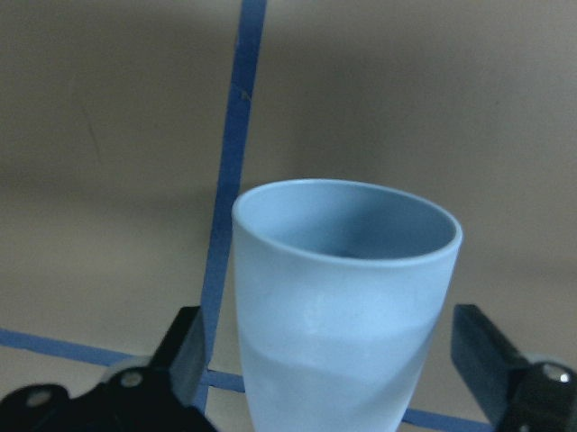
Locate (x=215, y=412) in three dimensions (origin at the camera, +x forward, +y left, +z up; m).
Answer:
(0.220, 0.042, -0.104)

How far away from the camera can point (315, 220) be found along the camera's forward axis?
0.18 meters

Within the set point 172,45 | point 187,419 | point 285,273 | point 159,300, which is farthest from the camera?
point 159,300

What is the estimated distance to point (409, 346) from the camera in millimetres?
135

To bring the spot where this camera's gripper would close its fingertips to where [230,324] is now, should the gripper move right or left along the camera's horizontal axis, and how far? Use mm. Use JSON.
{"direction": "left", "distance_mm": 44}

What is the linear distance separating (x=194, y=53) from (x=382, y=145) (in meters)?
0.09

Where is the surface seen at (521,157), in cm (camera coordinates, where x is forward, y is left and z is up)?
(18.2, -9.8, 2.5)

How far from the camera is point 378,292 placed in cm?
12.4

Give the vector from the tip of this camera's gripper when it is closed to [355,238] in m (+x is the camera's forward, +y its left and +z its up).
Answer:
(0.027, -0.015, 0.028)

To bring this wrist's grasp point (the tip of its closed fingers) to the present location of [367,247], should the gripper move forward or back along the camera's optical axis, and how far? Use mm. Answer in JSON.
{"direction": "forward", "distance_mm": 26}

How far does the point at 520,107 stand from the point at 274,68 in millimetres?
105

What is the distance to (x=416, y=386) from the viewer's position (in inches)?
8.35

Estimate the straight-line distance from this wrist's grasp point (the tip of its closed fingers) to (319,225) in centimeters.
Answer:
4.3

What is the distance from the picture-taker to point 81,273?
0.667 ft

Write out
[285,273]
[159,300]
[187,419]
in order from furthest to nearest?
[159,300], [285,273], [187,419]

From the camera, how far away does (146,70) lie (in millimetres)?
179

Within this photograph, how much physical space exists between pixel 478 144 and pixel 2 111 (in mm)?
209

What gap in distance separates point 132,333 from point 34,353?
54mm

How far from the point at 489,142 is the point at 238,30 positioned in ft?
0.38

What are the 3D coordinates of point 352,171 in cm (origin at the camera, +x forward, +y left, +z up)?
(18.6, -2.5, 1.9)

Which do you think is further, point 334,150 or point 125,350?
point 125,350

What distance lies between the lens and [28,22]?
17.6cm

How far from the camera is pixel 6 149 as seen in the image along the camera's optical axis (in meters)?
0.19

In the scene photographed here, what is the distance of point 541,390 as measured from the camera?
0.311 ft

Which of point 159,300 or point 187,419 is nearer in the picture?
point 187,419

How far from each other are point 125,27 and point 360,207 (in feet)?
0.41
